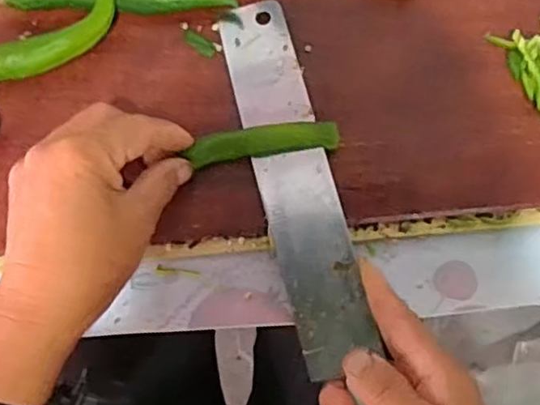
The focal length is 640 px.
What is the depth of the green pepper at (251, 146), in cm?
37.2
